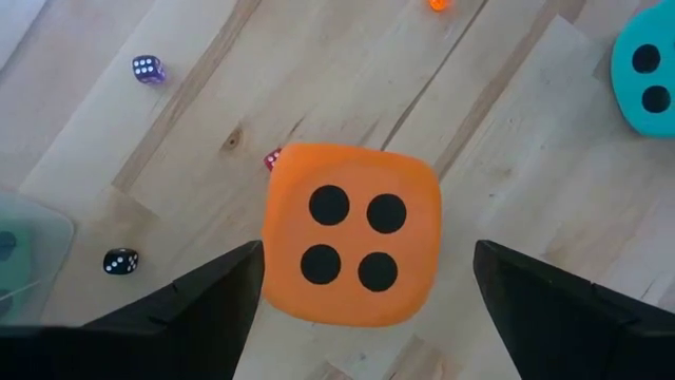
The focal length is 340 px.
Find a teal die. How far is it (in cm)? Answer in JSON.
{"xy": [643, 56], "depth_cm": 20.8}
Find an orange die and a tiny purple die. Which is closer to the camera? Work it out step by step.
Orange die: pixel (352, 226), depth ≈ 14.6 cm
Tiny purple die: pixel (146, 63), depth ≈ 20.3 cm
Compare the depths: 14.6 < 20.3
Closer: orange die
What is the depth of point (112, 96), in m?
0.215
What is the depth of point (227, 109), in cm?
22.0
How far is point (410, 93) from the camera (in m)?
0.227
